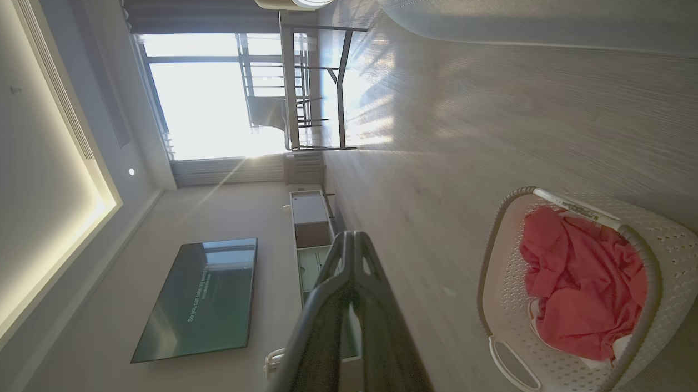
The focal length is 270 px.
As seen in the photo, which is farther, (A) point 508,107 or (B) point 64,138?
(B) point 64,138

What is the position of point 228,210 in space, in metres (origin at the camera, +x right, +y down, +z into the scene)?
(-1.599, 0.192, 3.627)

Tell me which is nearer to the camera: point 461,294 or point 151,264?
point 461,294

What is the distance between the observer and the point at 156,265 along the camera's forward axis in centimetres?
282.7

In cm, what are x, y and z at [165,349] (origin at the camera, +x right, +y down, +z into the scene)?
(-139.6, 116.9, 204.8)

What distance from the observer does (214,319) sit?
7.468 feet

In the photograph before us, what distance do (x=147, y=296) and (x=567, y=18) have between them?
3.261 metres

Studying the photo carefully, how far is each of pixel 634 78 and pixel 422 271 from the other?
2.887 ft

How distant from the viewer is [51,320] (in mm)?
2118

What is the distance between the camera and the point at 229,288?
254.4cm

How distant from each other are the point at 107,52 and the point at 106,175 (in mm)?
1472

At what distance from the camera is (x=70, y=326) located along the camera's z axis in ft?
7.326

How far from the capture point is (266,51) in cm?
368.8

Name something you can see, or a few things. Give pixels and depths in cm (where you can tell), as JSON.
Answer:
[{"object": "dark-legged table", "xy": [289, 85]}, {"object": "basket", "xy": [671, 245]}, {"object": "TV", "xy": [201, 299], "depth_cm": 243.5}]

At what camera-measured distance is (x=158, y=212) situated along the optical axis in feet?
11.797

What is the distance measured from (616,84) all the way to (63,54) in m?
3.915

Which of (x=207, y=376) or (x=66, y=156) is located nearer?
(x=207, y=376)

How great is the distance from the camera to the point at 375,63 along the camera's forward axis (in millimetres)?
1418
